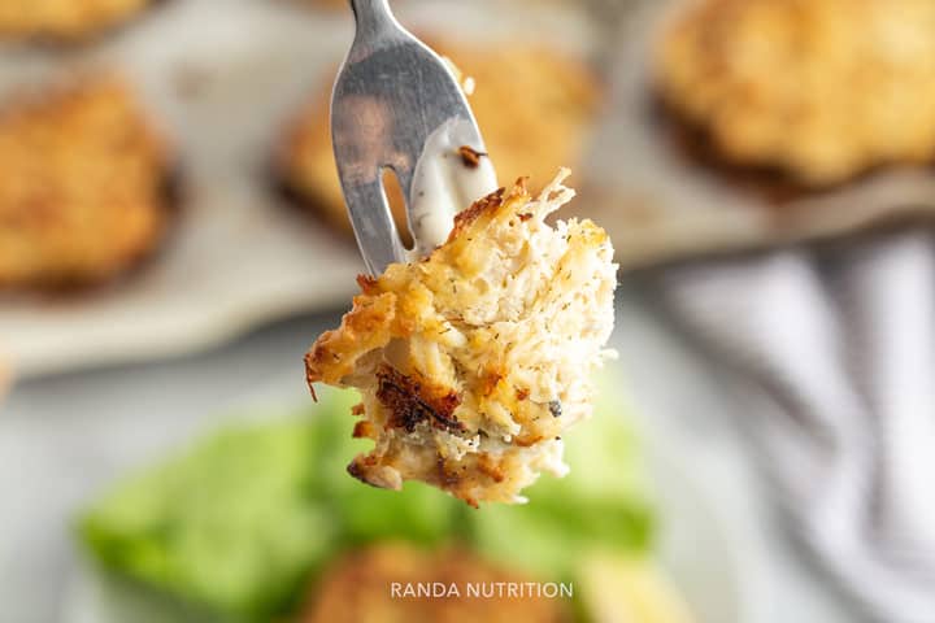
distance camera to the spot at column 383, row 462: 29.1 cm.
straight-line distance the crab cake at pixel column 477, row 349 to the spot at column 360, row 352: 1.8 cm.
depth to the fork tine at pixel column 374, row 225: 29.8 cm.
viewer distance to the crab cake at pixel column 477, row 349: 28.3 cm.
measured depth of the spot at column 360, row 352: 28.0 cm.
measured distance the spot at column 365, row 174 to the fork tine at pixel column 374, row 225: 0.9 cm.
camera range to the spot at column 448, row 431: 28.5 cm.
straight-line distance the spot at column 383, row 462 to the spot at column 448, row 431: 1.3 cm.
